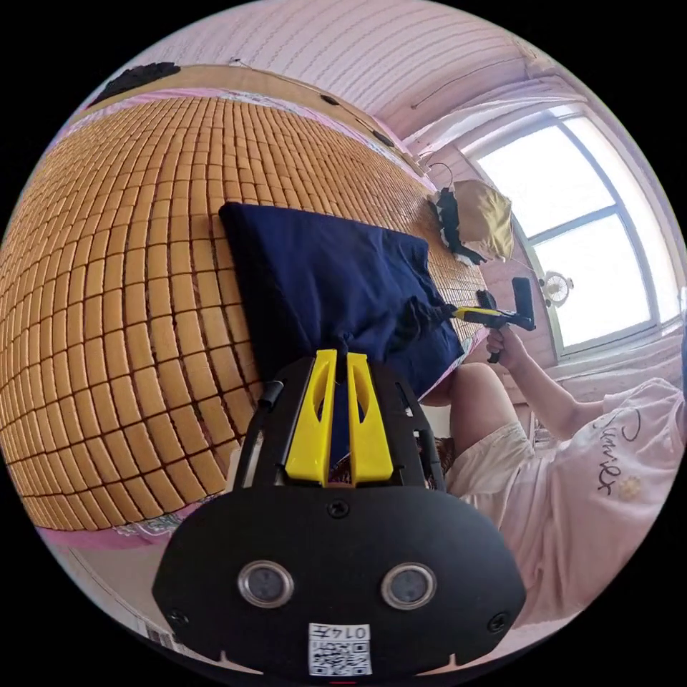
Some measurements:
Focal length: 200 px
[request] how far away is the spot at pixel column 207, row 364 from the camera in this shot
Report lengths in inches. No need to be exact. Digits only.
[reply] 7
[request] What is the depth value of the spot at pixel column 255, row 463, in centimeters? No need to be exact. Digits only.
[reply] 6
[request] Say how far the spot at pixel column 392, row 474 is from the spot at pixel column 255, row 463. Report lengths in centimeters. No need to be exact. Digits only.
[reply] 5
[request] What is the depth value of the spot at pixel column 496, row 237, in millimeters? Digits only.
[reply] 594
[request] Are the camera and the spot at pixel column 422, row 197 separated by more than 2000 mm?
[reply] Nope.
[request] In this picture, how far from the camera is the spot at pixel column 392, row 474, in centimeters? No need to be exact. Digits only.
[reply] 6
